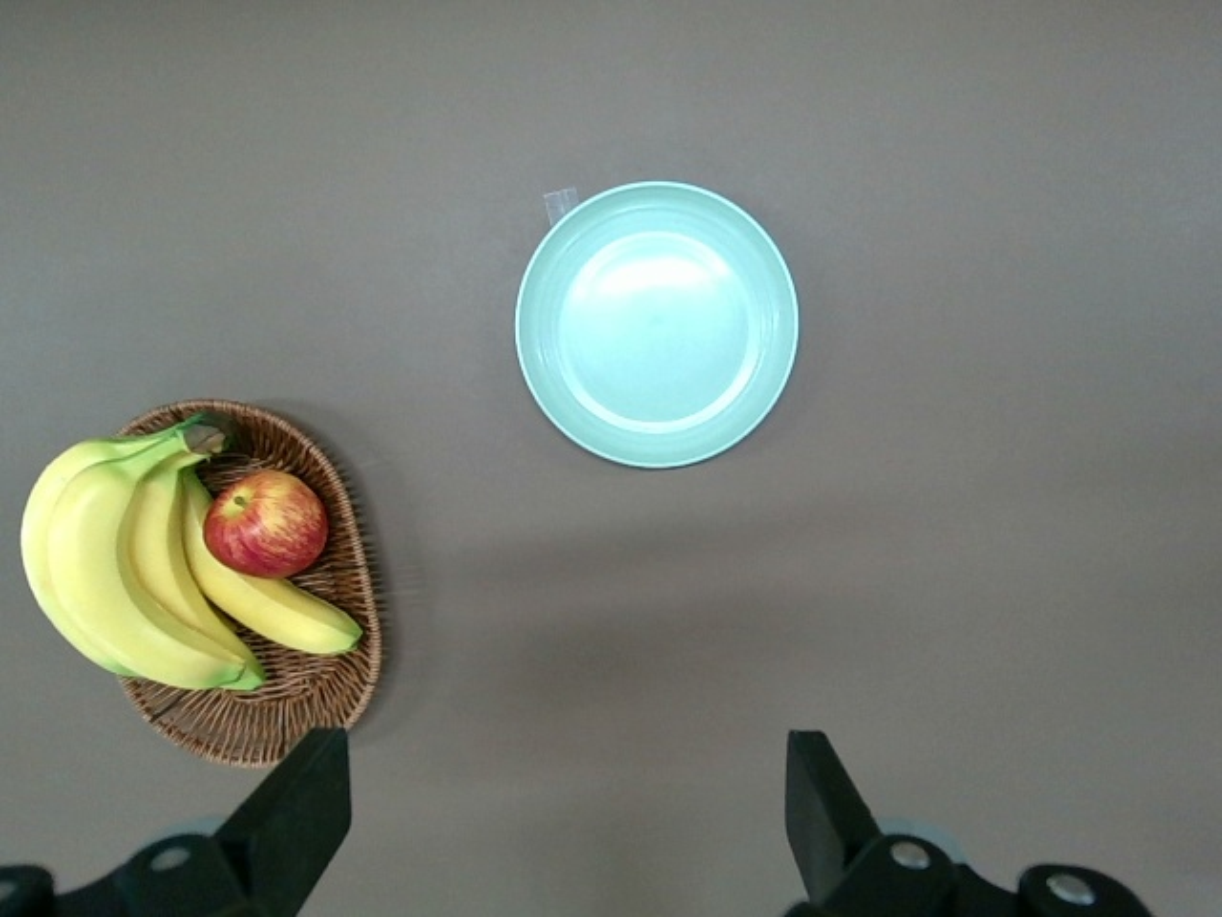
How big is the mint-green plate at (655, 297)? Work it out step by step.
Physical span: about 19.8 cm
Edge pixels: (656, 182), (656, 467)
Apparent span = 467 - 182 = 285 px
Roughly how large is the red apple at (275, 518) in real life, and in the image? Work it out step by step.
Physical span: about 7.3 cm
Edge pixels: (228, 566), (308, 486)
Apparent span = sqrt((308 - 228)^2 + (566 - 486)^2) = 113 px
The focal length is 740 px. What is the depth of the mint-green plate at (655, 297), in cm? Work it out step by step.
Depth = focal length * physical span / apparent span = 740 * 19.8 / 285 = 51.4 cm
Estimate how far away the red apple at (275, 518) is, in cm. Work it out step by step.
Depth = focal length * physical span / apparent span = 740 * 7.3 / 113 = 47.8 cm
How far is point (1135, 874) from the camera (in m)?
0.585
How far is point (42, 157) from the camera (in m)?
0.528
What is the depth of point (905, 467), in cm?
54.9
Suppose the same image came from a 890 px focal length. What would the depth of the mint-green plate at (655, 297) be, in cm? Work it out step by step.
Depth = focal length * physical span / apparent span = 890 * 19.8 / 285 = 61.8 cm
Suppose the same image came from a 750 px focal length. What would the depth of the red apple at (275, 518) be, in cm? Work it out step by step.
Depth = focal length * physical span / apparent span = 750 * 7.3 / 113 = 48.5 cm
